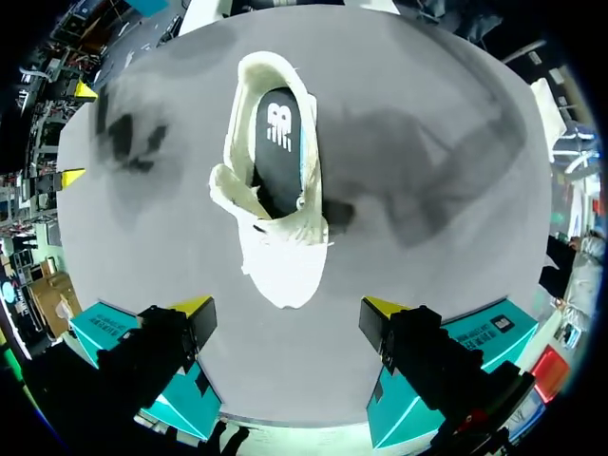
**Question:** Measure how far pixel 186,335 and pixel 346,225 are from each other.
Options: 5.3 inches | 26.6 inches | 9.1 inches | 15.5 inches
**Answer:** 9.1 inches

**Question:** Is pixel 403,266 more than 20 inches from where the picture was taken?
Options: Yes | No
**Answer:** No

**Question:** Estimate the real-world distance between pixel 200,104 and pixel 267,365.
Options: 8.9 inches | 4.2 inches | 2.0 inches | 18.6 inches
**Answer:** 18.6 inches

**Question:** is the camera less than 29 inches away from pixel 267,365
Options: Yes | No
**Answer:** Yes

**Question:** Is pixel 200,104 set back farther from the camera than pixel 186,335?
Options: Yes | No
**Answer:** Yes

